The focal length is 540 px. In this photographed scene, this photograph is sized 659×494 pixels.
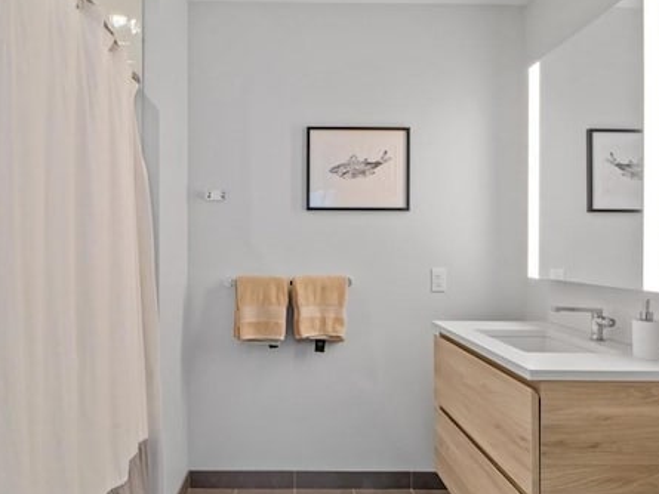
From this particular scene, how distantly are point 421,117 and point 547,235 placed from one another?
86cm

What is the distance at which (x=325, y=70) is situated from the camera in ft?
9.25

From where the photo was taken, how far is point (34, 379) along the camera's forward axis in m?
1.01

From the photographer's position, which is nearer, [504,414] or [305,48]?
[504,414]

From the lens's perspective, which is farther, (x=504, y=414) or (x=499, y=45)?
(x=499, y=45)

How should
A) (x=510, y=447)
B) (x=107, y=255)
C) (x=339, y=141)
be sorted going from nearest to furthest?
(x=107, y=255) < (x=510, y=447) < (x=339, y=141)

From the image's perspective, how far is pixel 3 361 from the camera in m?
0.90

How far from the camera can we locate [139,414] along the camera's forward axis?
1.69 m

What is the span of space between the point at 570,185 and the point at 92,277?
190cm

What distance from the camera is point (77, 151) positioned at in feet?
4.23

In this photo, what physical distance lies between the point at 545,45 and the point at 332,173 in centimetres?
117

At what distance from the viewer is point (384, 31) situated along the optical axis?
285 cm

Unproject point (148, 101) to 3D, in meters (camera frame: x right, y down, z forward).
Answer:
(-0.72, -0.58, 2.15)

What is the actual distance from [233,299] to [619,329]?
1.72 meters

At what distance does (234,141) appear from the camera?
9.10 ft

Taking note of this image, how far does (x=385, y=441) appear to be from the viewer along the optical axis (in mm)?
2789

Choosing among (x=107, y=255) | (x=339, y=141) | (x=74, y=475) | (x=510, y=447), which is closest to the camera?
(x=74, y=475)

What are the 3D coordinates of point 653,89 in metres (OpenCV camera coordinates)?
(1.01, -0.49, 1.79)

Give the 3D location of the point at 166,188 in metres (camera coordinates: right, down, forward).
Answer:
(-0.69, -0.25, 2.29)

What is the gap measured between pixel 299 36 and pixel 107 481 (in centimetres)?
226

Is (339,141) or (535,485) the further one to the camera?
(339,141)

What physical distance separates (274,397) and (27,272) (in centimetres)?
193

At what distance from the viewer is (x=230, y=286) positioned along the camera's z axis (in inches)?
108
